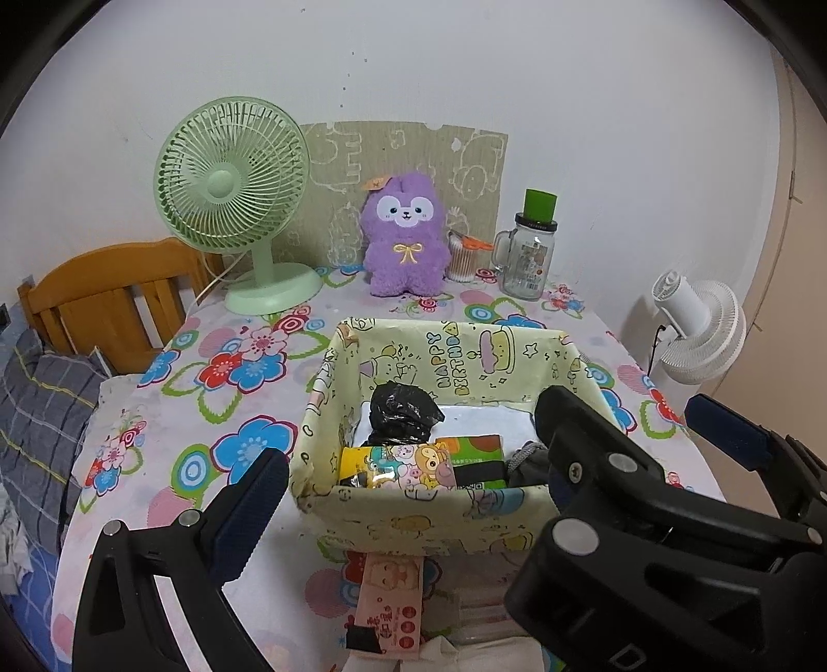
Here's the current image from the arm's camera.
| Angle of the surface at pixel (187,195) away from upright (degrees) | 2 |
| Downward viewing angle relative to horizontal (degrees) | 34 |
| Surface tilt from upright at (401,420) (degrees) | 49 |
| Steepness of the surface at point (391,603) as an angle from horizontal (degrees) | 15 |
